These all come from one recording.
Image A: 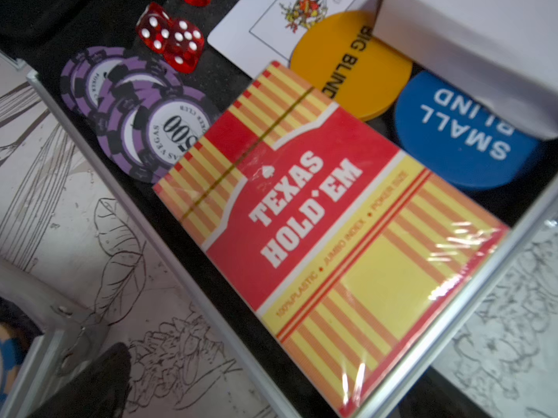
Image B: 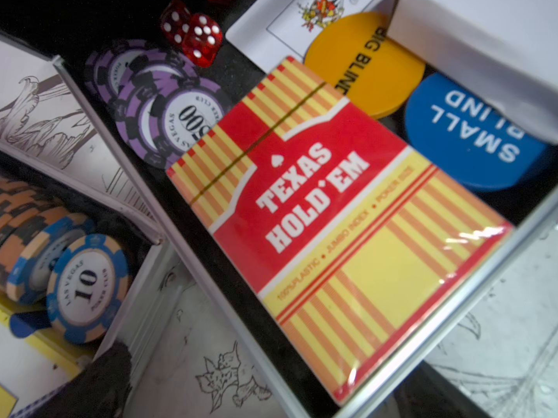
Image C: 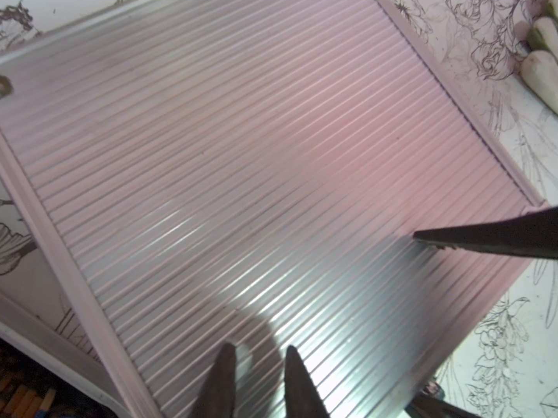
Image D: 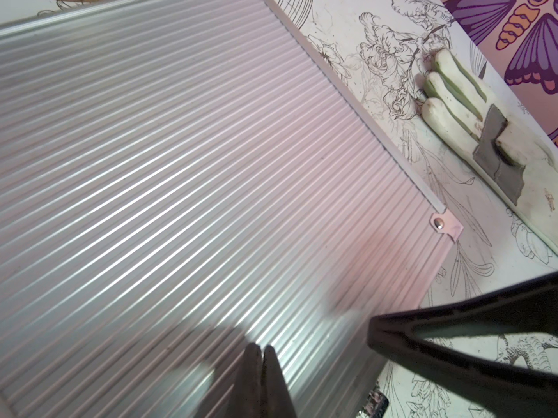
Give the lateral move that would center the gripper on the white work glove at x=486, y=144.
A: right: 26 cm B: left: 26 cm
A
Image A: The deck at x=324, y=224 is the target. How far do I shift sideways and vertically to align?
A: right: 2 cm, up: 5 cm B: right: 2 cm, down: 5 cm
A
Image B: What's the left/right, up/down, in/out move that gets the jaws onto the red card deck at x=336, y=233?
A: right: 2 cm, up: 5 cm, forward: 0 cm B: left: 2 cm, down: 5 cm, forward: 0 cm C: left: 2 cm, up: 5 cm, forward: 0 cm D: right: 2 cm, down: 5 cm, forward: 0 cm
A
